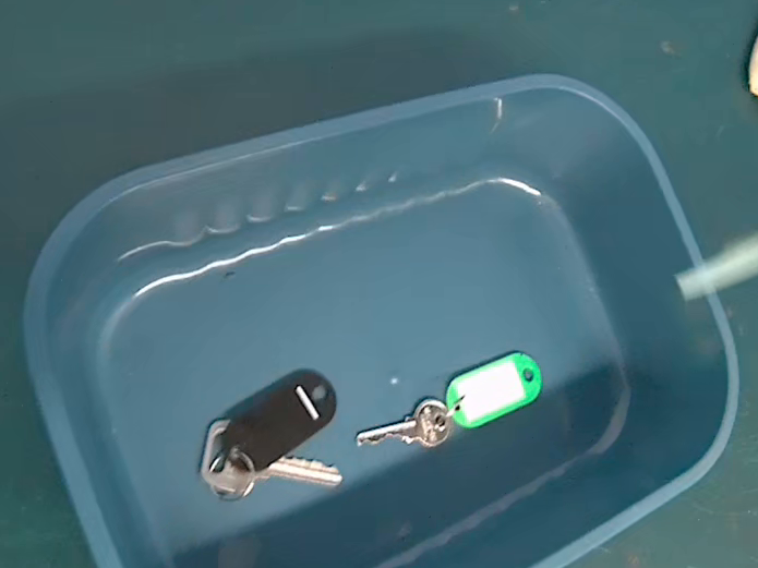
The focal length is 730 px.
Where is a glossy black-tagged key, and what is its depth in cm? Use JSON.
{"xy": [279, 419], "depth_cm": 28.2}
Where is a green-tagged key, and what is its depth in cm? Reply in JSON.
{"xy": [497, 387], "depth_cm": 32.0}
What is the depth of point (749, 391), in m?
0.381
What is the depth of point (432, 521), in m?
0.301
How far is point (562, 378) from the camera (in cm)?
33.7
